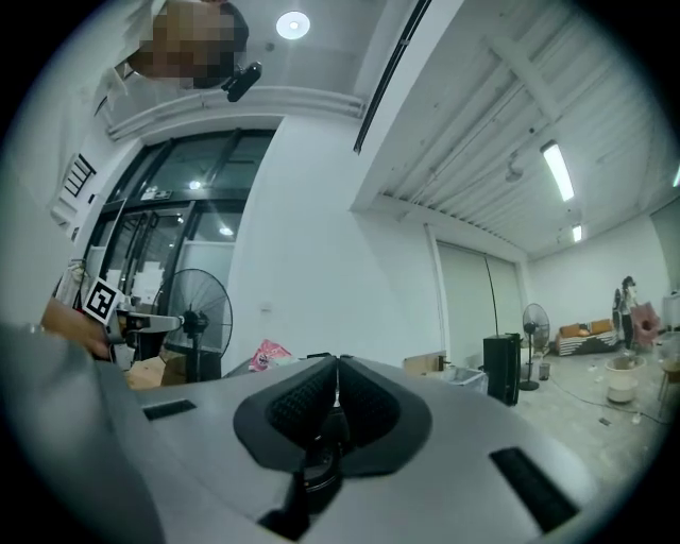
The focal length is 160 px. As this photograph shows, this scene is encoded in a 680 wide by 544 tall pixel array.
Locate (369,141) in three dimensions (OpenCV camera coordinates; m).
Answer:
(0.288, -1.279, 1.258)

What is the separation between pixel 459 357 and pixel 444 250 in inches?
66.09

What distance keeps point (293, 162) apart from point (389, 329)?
2388 mm

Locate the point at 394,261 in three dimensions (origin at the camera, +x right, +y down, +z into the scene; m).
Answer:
(0.643, -0.158, 1.792)

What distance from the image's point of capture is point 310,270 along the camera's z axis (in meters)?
1.530

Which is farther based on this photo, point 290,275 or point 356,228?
point 356,228

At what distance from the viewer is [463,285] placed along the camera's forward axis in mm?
2254

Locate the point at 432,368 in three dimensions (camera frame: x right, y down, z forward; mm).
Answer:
(1052, 1038, 1503)

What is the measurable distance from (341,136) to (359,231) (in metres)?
1.952

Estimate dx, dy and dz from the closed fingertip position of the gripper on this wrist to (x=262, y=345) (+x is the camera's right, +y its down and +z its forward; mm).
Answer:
(-437, 357, 736)

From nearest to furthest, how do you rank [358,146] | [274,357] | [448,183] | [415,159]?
[274,357] < [415,159] < [448,183] < [358,146]

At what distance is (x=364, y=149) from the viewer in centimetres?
137.0

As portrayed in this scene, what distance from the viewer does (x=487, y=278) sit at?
2.511 metres

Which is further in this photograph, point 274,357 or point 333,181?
point 333,181

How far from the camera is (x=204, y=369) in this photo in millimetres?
1272

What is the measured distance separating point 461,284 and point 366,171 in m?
2.263

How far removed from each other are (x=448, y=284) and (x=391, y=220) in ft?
4.303

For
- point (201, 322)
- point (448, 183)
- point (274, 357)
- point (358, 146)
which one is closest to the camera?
point (274, 357)

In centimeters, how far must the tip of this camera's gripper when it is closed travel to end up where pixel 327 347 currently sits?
141.0

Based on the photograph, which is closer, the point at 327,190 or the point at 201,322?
the point at 201,322

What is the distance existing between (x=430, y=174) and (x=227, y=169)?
3.042 metres

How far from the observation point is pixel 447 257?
2299mm

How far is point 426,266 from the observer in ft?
6.270

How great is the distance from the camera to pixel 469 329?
2054 millimetres

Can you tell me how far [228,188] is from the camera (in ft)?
5.945

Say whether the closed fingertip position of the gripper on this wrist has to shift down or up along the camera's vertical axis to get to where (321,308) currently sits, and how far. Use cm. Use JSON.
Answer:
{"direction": "down", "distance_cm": 25.3}

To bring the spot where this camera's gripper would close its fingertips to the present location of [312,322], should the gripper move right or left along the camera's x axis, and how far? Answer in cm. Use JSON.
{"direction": "left", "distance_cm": 23.0}
